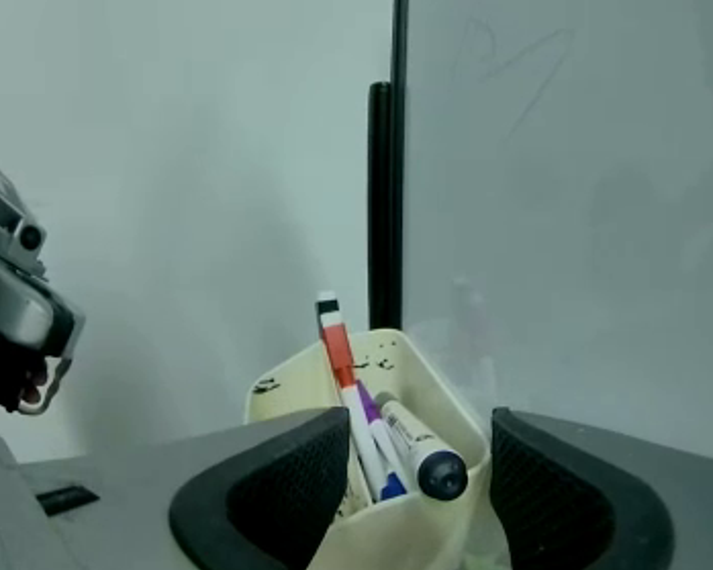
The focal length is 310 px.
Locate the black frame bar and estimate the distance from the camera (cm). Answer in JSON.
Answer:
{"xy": [389, 191], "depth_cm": 19.0}

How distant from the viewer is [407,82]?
0.522 ft

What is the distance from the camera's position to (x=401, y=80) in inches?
6.44

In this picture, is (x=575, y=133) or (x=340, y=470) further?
(x=340, y=470)

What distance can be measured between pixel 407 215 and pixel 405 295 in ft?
0.169

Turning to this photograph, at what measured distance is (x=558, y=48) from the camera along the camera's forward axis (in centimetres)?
5.4

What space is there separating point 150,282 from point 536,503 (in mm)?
629

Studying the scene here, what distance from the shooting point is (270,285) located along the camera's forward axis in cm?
54.3

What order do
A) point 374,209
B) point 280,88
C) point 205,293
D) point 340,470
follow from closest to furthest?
point 340,470 < point 374,209 < point 280,88 < point 205,293

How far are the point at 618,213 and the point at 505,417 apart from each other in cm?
7.8

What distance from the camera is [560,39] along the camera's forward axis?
0.173ft

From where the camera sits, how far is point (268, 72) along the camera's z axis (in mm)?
460

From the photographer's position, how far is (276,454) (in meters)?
0.077

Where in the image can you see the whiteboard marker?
(415, 450)

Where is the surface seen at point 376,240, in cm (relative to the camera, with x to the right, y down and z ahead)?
(1.4, -3.1, 21.0)

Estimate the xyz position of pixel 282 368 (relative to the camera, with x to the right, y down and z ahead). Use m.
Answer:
(-0.048, 0.054, 0.199)

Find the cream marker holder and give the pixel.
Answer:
(376, 546)

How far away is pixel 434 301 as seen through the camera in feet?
0.503

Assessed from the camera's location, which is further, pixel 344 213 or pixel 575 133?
pixel 344 213

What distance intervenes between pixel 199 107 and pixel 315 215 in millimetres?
278
